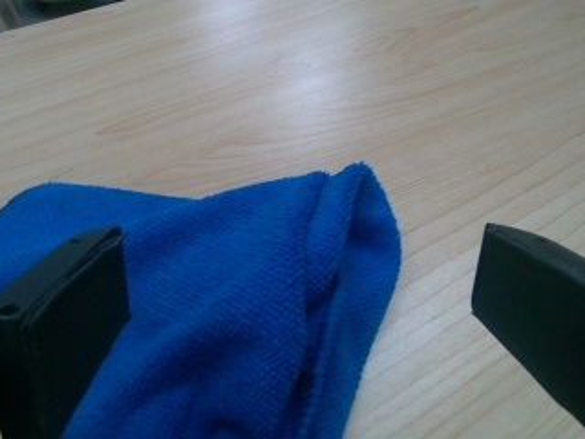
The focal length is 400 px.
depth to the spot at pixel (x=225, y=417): 0.130m
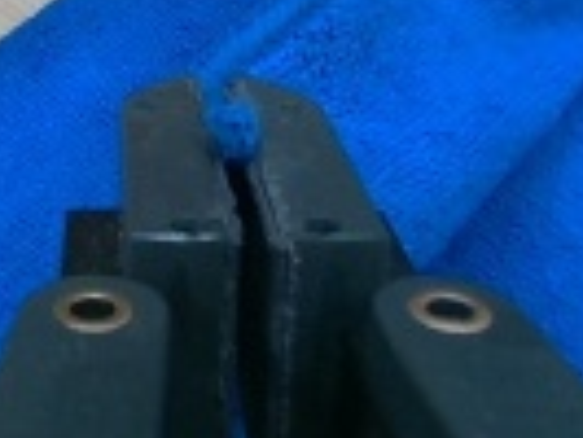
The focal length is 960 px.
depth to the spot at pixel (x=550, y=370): 0.068m
